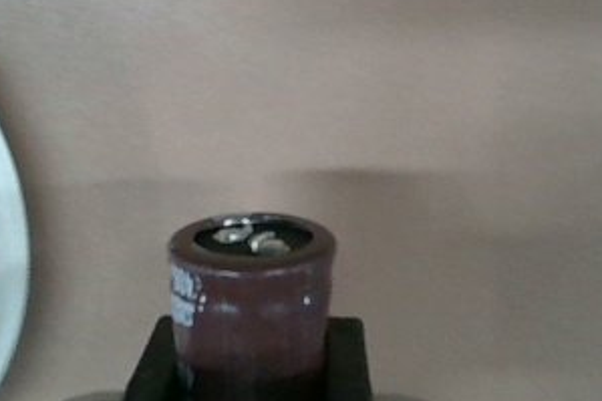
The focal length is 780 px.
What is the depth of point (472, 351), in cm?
19.1
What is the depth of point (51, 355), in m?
0.203
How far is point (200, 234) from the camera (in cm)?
14.0
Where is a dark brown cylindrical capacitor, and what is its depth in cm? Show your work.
Position in the image: (248, 273)
Opposite edges: (186, 391), (323, 391)
Apparent size = 323 - 186 = 137 px
Actual size ≈ 2.3 cm
Depth = focal length · actual size / apparent size = 780 · 2.3 / 137 = 13.1 cm
